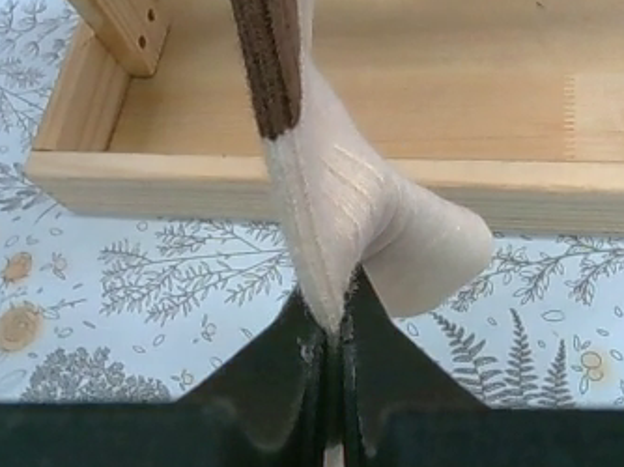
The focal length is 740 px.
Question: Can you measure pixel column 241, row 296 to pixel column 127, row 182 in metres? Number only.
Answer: 0.087

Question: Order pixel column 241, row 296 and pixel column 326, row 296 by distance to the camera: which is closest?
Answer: pixel column 326, row 296

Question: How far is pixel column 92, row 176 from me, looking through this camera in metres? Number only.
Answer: 0.401

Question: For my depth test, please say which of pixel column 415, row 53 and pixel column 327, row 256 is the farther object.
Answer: pixel column 415, row 53

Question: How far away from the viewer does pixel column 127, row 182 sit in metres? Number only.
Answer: 0.399

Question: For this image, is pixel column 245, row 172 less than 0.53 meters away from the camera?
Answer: Yep

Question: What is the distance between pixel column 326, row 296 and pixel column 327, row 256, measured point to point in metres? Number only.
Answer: 0.007

